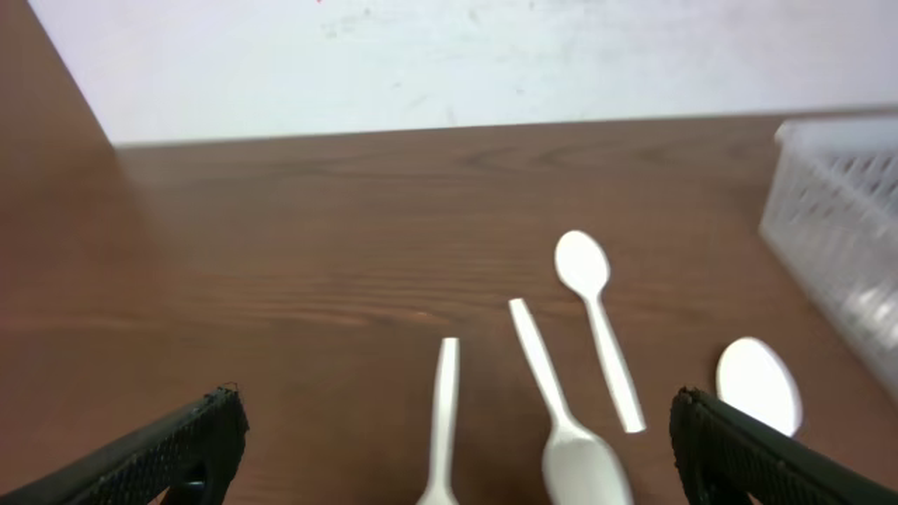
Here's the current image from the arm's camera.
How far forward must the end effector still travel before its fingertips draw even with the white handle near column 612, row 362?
About 15.9 centimeters
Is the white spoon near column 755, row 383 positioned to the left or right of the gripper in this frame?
Right
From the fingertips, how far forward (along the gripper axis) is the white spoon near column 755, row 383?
About 13.2 centimeters
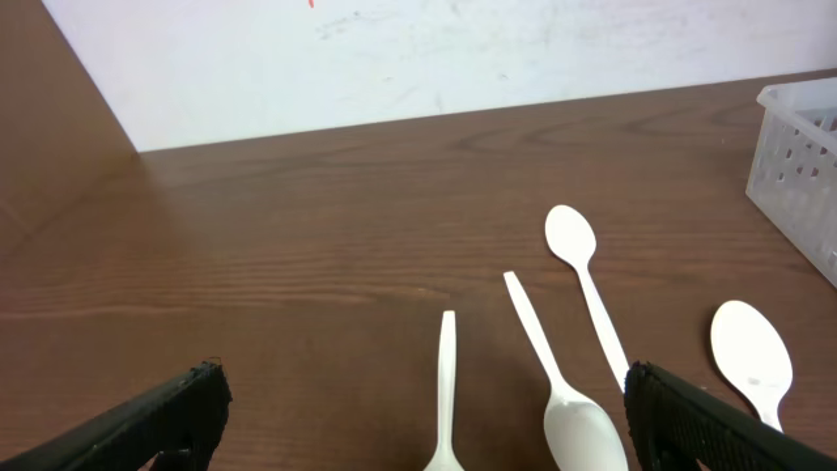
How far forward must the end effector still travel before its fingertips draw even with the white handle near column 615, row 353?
About 13.6 centimeters
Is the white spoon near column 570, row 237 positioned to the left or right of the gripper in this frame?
Right
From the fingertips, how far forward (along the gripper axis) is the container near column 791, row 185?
About 21.7 centimeters
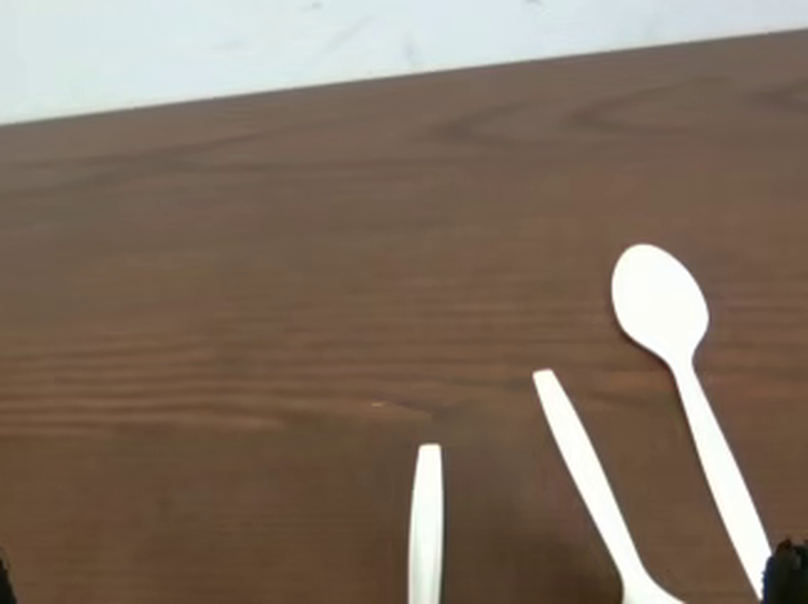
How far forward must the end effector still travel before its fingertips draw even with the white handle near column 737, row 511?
About 14.2 centimeters
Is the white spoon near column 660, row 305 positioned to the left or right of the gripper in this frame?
Right
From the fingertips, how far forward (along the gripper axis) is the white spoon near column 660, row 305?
About 24.2 centimeters
